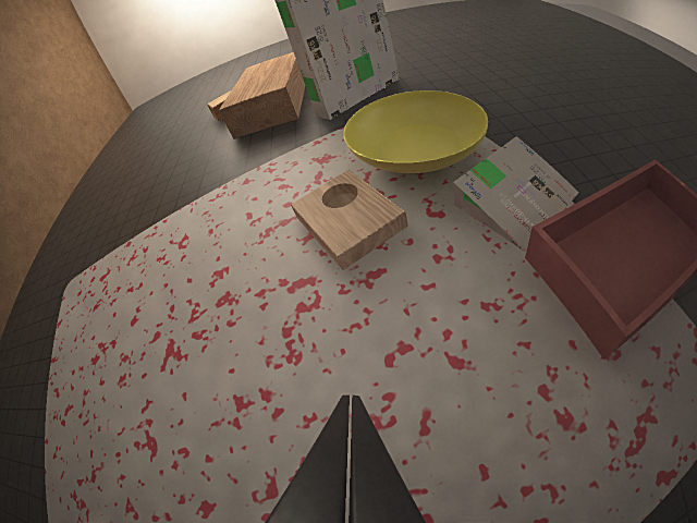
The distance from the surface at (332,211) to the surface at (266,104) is 20 cm.
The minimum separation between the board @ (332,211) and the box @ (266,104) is 15 cm.
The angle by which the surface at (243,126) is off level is 90 deg.
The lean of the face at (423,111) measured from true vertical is 49 deg.
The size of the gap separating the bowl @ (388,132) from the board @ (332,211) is 1 cm.
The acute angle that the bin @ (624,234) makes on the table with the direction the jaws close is 22 deg.
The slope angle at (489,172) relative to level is 19 deg.
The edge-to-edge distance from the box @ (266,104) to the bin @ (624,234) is 28 cm.
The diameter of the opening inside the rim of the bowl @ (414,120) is 11 cm.
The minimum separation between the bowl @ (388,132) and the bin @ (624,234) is 7 cm.
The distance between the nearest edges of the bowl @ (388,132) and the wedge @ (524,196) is 1 cm.
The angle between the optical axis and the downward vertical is 41 deg.
